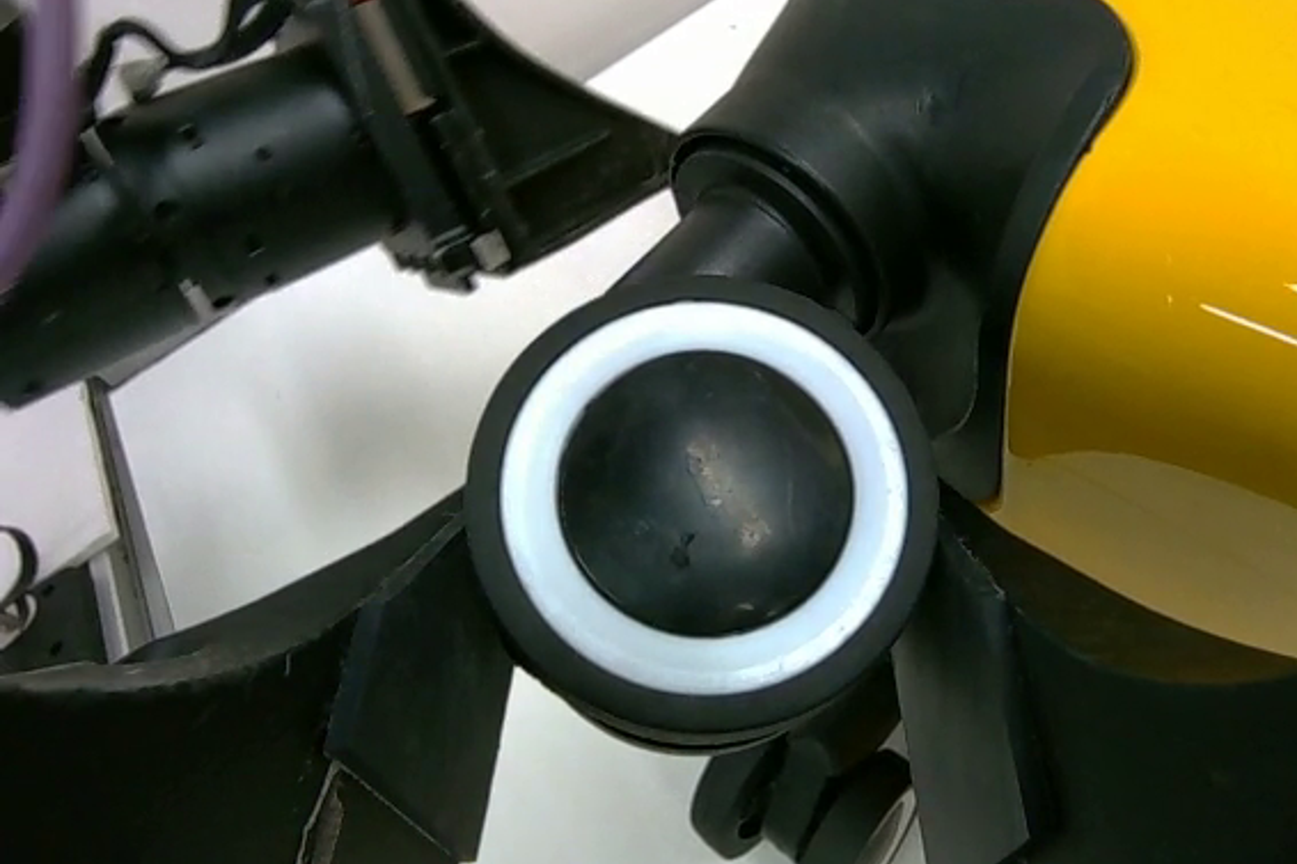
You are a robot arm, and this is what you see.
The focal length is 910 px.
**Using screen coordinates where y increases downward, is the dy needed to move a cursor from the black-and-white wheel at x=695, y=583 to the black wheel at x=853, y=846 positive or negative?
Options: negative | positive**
positive

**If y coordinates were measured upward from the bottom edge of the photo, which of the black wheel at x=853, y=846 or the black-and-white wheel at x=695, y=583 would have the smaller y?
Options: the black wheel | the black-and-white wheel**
the black wheel

